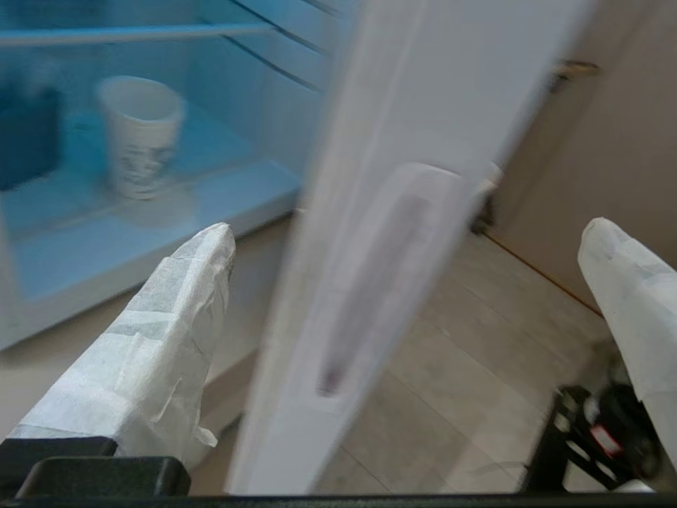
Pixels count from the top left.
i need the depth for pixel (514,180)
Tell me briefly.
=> Close to 6.2 feet.
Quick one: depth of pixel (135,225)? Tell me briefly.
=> About 1.5 feet from the camera.
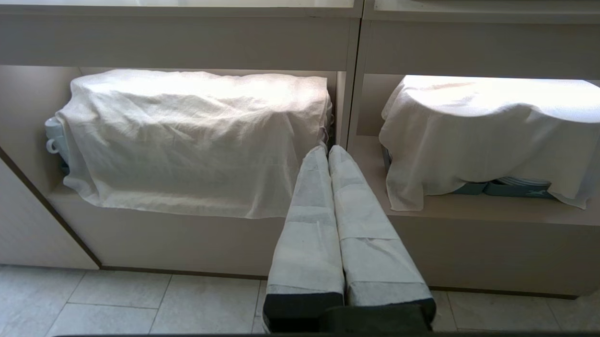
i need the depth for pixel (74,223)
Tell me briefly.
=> Close to 3.2 feet.
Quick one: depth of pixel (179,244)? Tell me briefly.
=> About 3.3 feet from the camera.
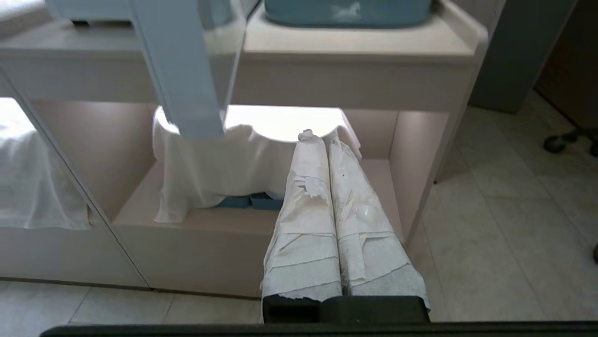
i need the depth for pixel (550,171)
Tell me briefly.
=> Close to 5.1 feet.
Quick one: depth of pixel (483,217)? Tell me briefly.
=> About 4.5 feet from the camera.
